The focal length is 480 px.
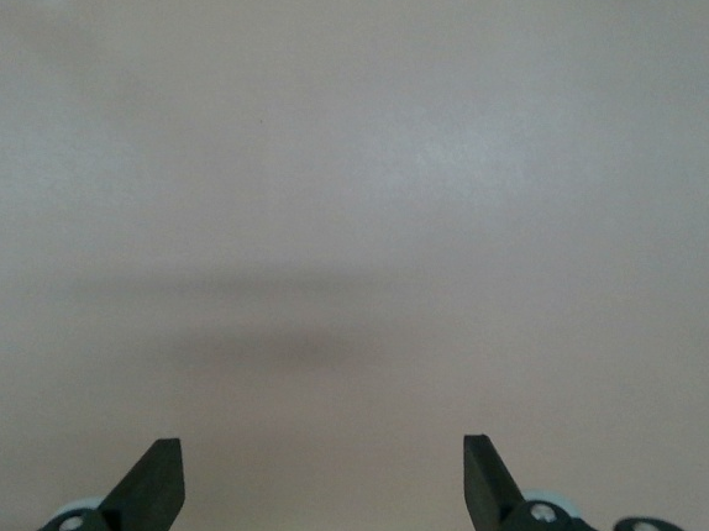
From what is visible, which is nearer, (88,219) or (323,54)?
(323,54)

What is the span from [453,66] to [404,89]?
68mm

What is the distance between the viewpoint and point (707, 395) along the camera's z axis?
0.637 meters

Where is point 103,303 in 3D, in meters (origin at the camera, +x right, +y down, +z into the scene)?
(-0.350, 0.053, 0.662)

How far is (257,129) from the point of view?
2.048 feet

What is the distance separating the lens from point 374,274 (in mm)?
640

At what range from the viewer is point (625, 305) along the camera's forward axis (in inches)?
24.72

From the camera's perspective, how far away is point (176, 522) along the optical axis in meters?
0.699

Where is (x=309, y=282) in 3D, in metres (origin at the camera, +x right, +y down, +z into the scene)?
(-0.061, 0.023, 0.645)

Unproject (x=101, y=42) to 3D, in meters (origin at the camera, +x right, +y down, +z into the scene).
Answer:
(-0.329, -0.290, 0.621)

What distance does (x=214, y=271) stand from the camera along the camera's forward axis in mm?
650

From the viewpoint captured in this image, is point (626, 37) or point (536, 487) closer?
point (626, 37)

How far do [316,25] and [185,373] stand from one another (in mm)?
498

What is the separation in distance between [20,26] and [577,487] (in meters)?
0.976

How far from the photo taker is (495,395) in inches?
25.68

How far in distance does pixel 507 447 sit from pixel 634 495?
0.193 m

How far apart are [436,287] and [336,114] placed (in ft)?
0.856

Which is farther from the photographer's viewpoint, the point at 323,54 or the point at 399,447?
the point at 399,447

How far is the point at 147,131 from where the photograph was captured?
2.072ft

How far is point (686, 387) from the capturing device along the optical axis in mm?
637

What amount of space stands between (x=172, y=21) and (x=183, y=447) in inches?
22.87
